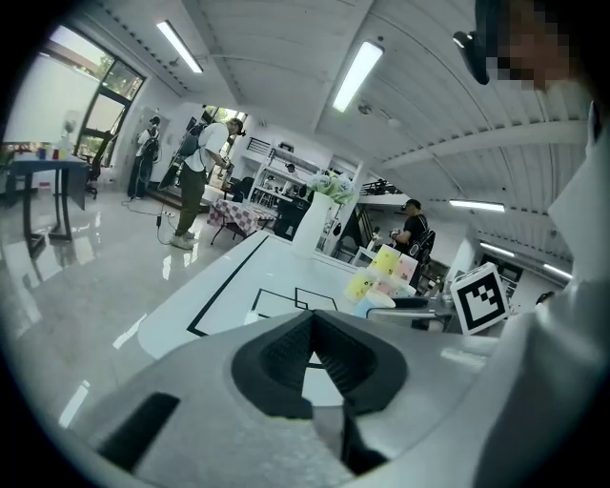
- farther from camera (the spot at (397, 304) vs the spot at (380, 126)): spot at (380, 126)
- extra camera distance the spot at (343, 256) compared to the spot at (280, 216) (m): 1.4
- greater camera distance (the spot at (215, 220), the spot at (282, 227)): spot at (282, 227)
- the spot at (394, 119) z-depth (m): 1.5
- real distance the spot at (343, 256) to the spot at (215, 220) (m): 3.1
